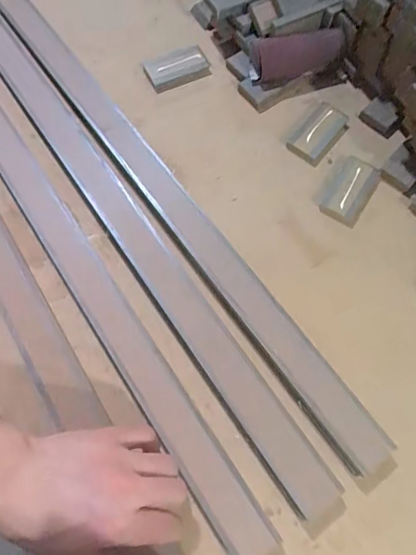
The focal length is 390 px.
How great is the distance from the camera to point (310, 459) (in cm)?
34.0

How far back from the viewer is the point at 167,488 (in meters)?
0.29

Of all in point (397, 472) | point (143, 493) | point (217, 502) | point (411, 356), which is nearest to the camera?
point (143, 493)

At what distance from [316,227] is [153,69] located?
0.30m

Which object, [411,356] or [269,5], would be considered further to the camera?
[269,5]

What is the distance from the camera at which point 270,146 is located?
0.47 m

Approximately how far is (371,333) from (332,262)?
3.34 inches

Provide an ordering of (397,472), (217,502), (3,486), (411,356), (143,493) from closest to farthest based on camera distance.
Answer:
(3,486), (143,493), (217,502), (397,472), (411,356)

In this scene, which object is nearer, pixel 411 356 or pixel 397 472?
pixel 397 472

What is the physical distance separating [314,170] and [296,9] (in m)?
0.21

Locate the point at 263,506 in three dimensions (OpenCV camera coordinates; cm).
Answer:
(4.8, 20.0, 33.9)

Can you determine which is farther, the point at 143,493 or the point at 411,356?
the point at 411,356

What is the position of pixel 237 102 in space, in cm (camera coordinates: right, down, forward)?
(3.8, -22.3, 49.5)

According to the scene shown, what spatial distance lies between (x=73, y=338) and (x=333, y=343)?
261 mm

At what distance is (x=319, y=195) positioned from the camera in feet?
1.47

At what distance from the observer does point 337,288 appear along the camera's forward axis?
413 millimetres

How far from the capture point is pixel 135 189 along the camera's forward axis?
16.96 inches

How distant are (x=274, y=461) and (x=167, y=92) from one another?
44.9 centimetres

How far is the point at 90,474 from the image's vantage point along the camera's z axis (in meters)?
0.27

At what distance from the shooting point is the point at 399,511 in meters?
0.34

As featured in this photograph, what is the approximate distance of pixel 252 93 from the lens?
1.629ft

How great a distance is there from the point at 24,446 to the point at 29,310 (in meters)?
0.14

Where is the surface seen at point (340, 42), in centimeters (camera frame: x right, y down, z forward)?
(17.0, -30.0, 49.6)
